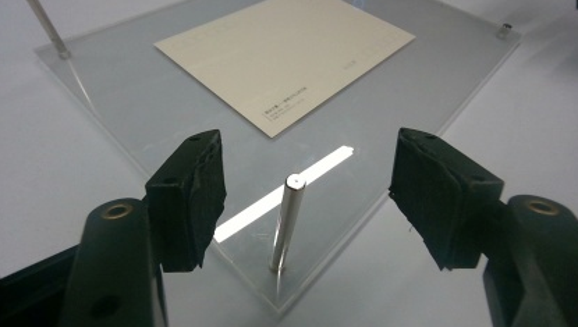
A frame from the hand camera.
From where the camera sits, does the small stub seen at (507, 29) lie nearer than pixel (22, 125)? no
From where the camera sits, does pixel (457, 138) lie nearer than pixel (113, 27)? yes
From where the camera sits, does pixel (300, 77) lie nearer than pixel (178, 125)? no
